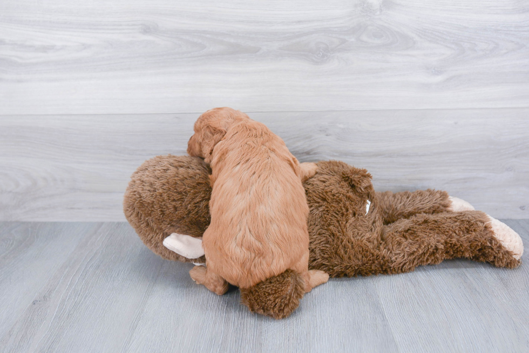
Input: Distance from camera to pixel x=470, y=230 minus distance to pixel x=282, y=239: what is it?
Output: Looks like 9cm.
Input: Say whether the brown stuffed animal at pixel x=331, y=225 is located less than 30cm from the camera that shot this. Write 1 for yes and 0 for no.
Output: 0
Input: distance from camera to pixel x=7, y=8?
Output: 74cm.
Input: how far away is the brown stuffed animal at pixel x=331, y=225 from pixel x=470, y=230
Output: approx 19cm
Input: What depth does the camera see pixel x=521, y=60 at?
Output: It's about 73cm away.
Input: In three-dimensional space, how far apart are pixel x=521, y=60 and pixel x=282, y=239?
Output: The distance is about 47cm.
